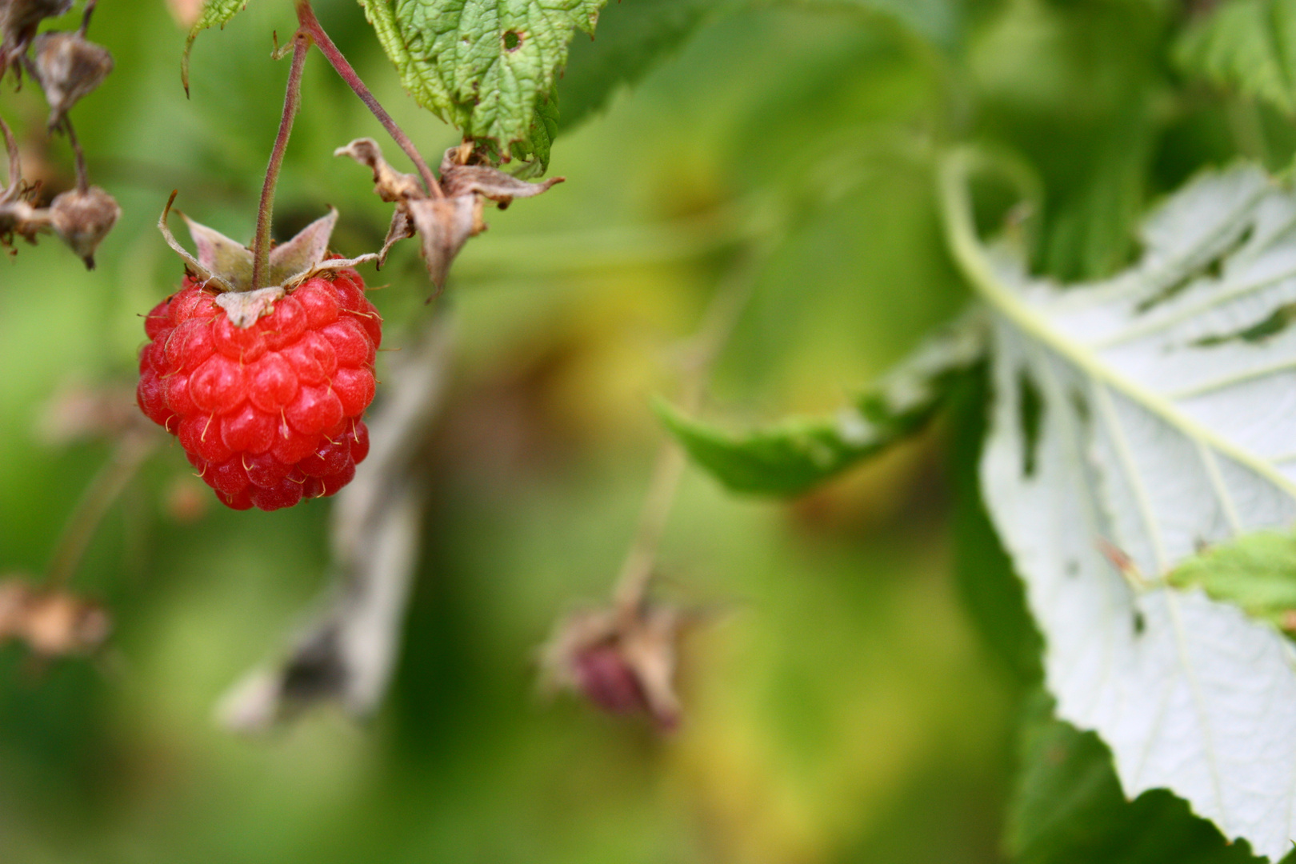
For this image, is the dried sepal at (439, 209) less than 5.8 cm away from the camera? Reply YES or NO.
NO
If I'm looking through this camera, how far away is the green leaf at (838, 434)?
11.9 cm
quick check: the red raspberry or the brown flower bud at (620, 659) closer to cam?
the red raspberry
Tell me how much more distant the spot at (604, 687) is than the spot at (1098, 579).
2.9 cm
